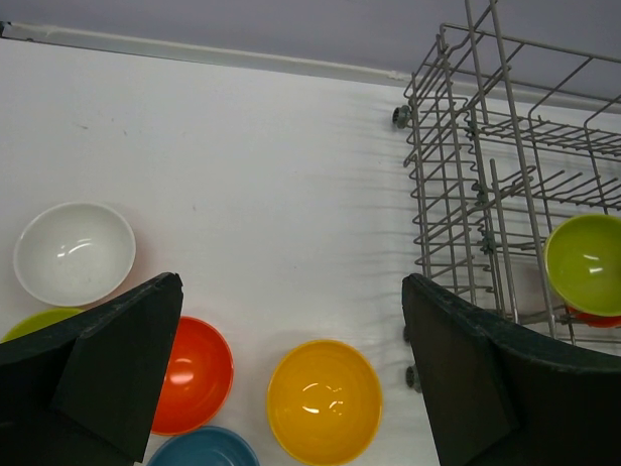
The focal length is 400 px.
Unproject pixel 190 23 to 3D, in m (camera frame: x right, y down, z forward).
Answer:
(-0.175, -0.303, 0.569)

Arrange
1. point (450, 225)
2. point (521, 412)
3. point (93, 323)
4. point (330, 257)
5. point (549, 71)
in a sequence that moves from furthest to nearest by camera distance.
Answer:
point (549, 71) → point (330, 257) → point (450, 225) → point (93, 323) → point (521, 412)

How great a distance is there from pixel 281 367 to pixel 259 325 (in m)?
0.066

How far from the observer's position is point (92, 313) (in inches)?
3.97

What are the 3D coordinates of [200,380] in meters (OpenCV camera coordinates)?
(-0.119, 0.159, 0.421)

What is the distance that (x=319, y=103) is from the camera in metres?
0.609

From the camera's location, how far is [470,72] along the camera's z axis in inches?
22.44

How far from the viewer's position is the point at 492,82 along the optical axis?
14.94 inches

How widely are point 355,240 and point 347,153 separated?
0.448 ft

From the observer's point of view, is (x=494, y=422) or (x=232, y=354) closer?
(x=494, y=422)

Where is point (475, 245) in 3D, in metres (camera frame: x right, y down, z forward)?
(0.226, 0.017, 0.540)

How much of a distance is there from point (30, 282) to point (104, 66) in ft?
1.083

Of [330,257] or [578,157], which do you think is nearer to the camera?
[330,257]

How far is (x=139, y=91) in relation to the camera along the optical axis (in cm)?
55.4

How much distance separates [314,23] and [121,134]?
12.39 inches

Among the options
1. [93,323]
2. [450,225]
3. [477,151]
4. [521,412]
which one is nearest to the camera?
[521,412]

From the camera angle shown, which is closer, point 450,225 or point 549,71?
point 450,225

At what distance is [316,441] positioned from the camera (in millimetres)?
416

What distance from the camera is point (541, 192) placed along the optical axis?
589 mm

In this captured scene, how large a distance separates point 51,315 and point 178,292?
0.337 m

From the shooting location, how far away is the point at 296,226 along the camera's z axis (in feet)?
1.733

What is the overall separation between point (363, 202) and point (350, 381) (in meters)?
0.244

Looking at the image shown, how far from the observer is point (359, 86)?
63.7 centimetres
